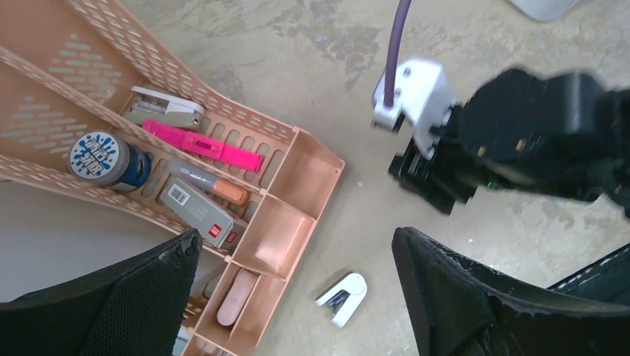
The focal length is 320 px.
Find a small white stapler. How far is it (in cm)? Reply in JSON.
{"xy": [344, 296], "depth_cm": 39.0}
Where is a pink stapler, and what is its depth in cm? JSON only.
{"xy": [189, 141], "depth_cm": 41.5}
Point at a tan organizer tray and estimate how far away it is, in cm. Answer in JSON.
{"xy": [79, 52], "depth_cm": 34.9}
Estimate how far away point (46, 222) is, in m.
0.289
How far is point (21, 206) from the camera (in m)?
0.298
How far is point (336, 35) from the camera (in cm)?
48.7
